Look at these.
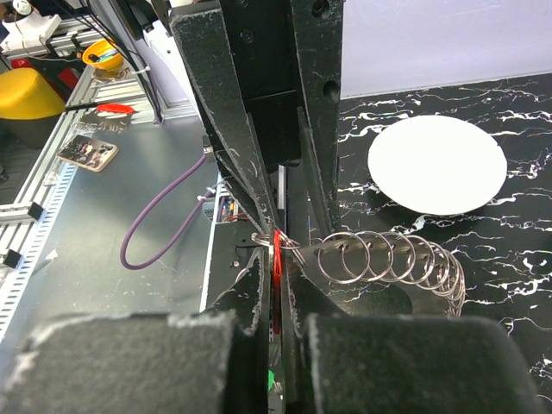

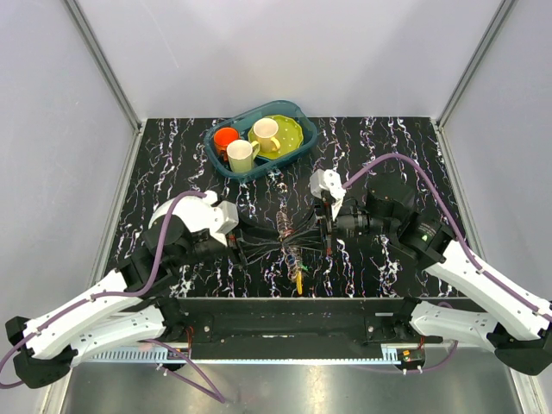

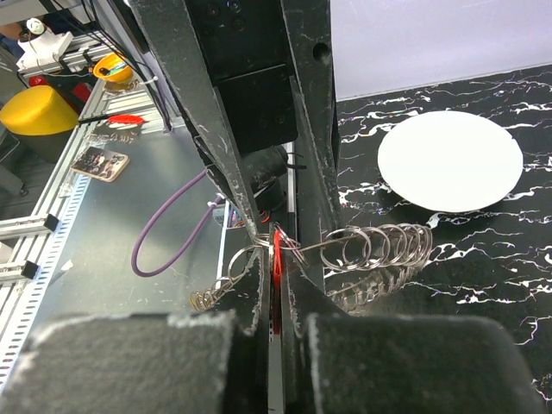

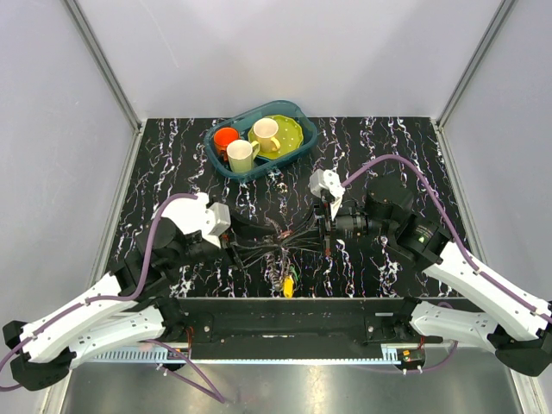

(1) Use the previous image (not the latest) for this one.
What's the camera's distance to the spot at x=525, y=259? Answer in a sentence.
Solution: In camera coordinates, the spot at x=525, y=259 has a depth of 0.455 meters.
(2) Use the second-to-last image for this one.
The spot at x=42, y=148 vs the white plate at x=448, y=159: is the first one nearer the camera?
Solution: No.
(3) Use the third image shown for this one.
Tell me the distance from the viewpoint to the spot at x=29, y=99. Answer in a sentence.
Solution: The distance between the camera and the spot at x=29, y=99 comes out to 2.035 meters.
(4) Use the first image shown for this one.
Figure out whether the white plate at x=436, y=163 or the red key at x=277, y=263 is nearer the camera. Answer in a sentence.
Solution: When the red key at x=277, y=263 and the white plate at x=436, y=163 are compared by distance to the camera, the closer is the red key.
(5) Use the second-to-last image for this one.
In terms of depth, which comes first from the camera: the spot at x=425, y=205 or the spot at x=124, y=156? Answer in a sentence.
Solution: When the spot at x=425, y=205 and the spot at x=124, y=156 are compared by distance to the camera, the closer is the spot at x=425, y=205.
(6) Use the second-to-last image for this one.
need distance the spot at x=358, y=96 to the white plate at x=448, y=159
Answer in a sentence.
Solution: In the real scene, the spot at x=358, y=96 and the white plate at x=448, y=159 are separated by 0.246 meters, point to point.
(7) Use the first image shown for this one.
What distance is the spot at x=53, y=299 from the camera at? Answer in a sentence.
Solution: The camera sees the spot at x=53, y=299 at a depth of 0.567 meters.
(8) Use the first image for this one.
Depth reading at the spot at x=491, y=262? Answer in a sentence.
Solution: The range from the camera to the spot at x=491, y=262 is 0.477 meters.
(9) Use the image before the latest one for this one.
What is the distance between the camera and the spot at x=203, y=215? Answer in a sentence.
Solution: The camera is separated from the spot at x=203, y=215 by 0.622 meters.
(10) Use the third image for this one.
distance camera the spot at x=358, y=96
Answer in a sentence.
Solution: From the look of it, the spot at x=358, y=96 is 0.710 meters from the camera.
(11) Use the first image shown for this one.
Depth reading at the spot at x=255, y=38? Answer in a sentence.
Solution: Seen from the camera, the spot at x=255, y=38 lies at a depth of 0.148 meters.
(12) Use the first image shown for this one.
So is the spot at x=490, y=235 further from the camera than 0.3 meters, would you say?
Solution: Yes.
